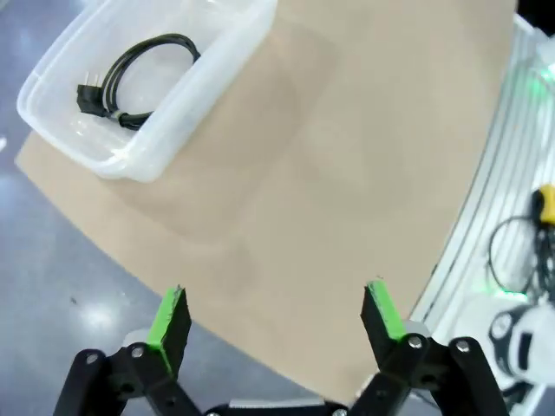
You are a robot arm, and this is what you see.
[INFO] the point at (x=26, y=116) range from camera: 26 cm
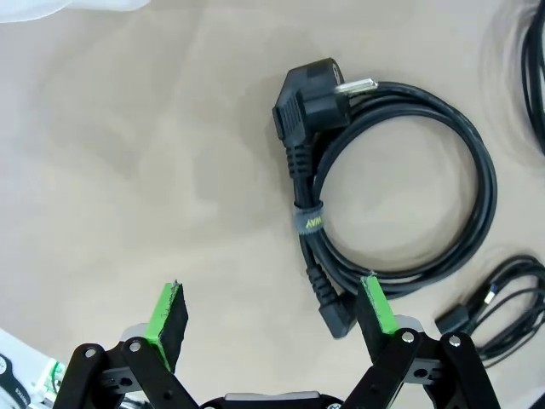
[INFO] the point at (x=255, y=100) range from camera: 17 cm
